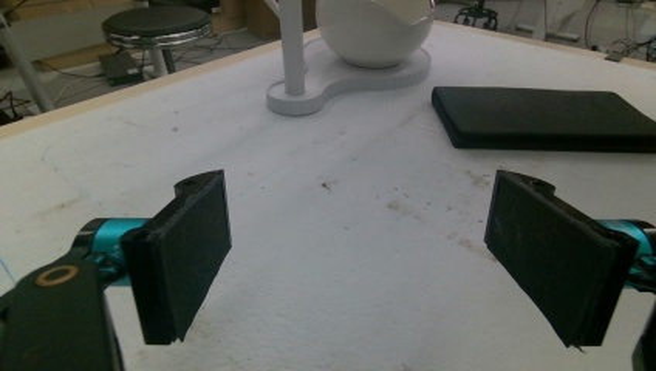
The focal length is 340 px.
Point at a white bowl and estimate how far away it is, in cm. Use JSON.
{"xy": [375, 30], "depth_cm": 34.5}
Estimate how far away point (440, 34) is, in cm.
55.7
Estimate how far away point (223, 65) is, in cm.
42.6
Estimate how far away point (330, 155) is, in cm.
27.8
